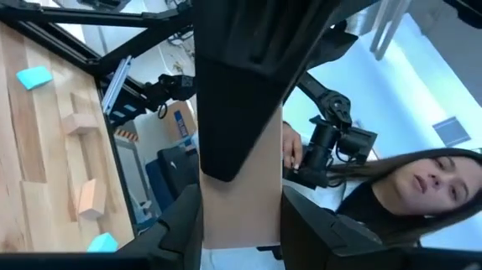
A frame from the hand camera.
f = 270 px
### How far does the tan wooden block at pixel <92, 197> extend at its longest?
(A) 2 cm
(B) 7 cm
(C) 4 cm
B

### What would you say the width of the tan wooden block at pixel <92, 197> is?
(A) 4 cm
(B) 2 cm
A

